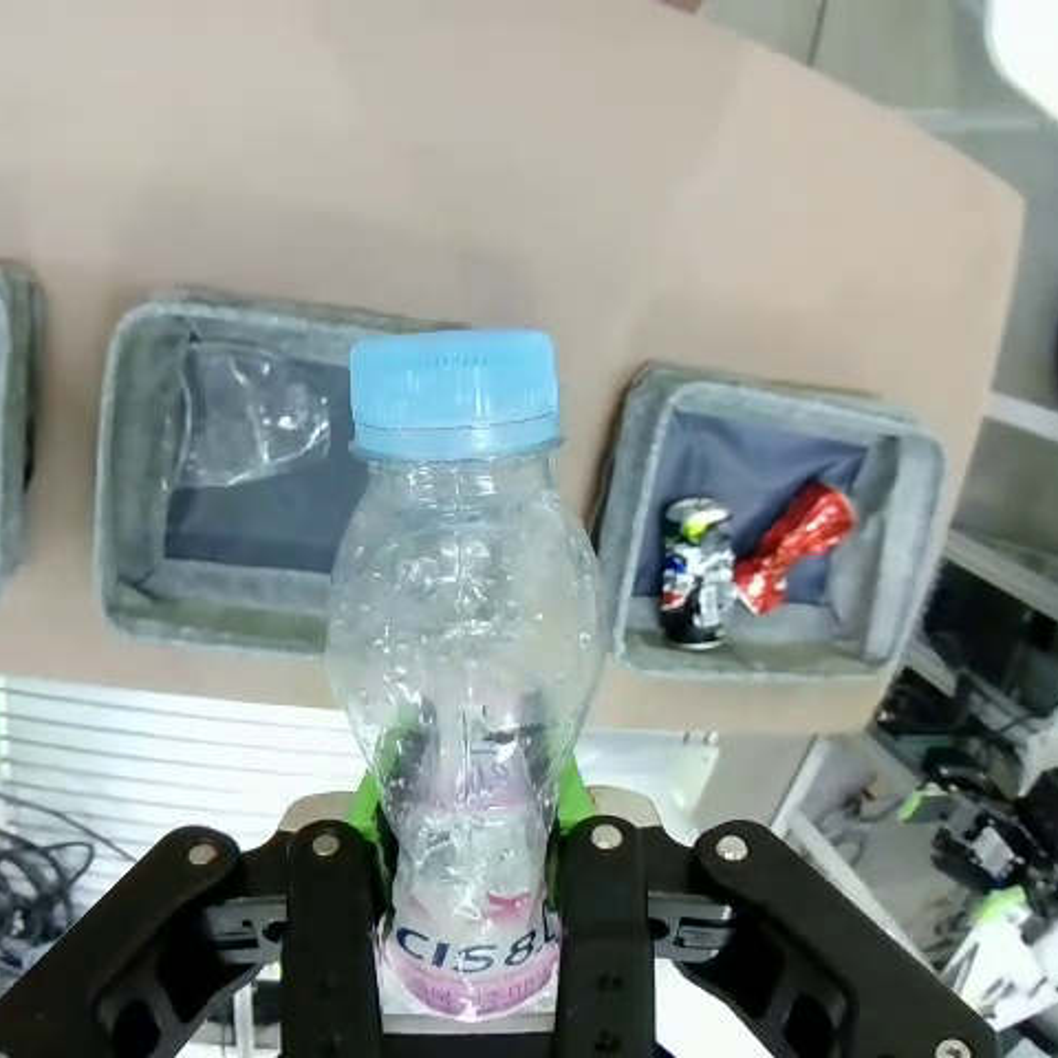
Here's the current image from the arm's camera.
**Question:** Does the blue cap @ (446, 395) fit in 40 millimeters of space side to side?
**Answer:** yes

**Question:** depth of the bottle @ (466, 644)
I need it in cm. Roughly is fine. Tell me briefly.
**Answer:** The camera is separated from the bottle @ (466, 644) by 10 centimeters.

